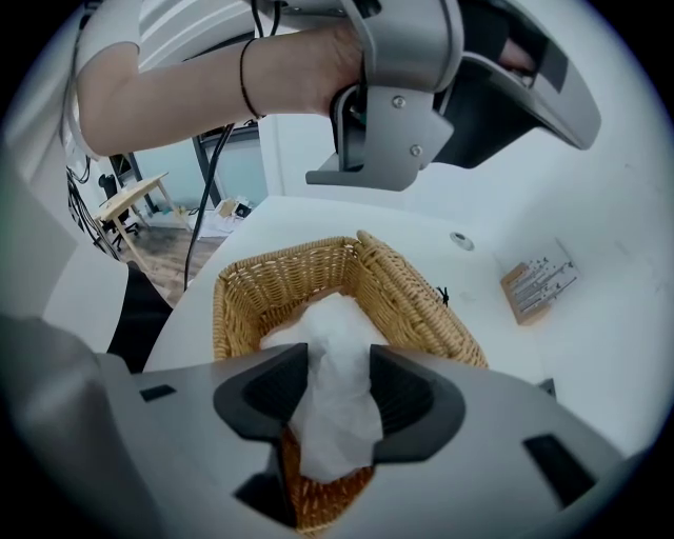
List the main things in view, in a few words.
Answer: Basket, white crumpled material, gripper, person's arm, wooden table, small box
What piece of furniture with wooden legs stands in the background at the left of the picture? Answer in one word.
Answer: Table
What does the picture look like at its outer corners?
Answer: The corners are black because the wide, fisheye-style view is cut off in a circle.
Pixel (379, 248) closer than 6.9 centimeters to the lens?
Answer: no
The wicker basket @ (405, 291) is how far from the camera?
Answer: The picture puts the wicker basket @ (405, 291) at a depth of 11.2 centimeters.
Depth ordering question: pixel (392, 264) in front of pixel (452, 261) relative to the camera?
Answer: yes
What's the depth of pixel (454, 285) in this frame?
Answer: The z-distance from the camera to pixel (454, 285) is 24.5 centimeters.
